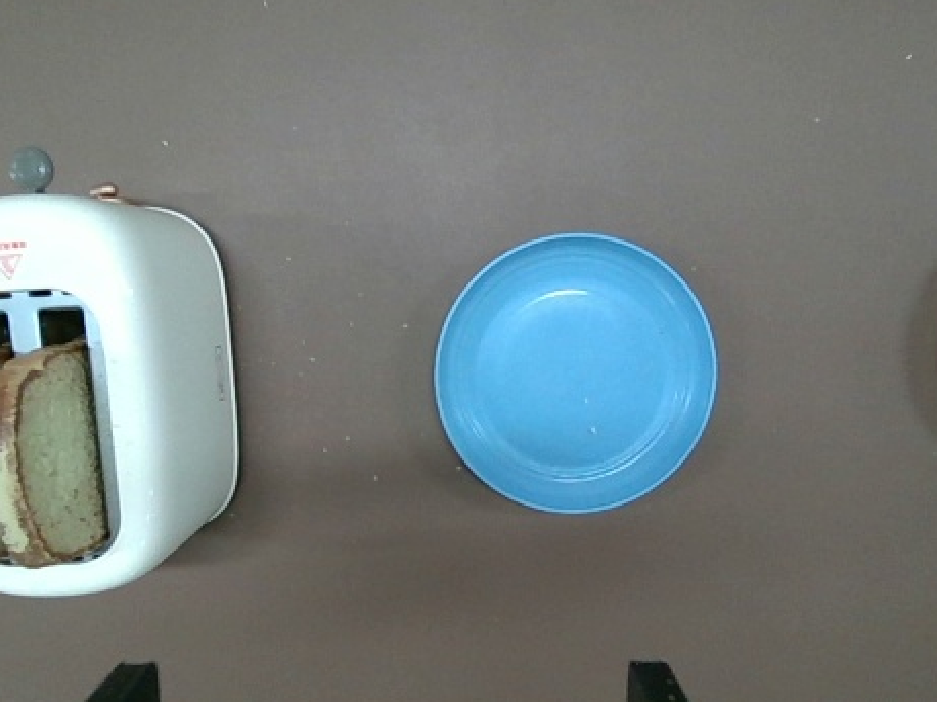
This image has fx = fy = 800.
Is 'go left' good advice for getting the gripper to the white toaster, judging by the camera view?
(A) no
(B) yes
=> (B)
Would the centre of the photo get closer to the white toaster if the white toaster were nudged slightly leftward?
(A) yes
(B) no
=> (B)
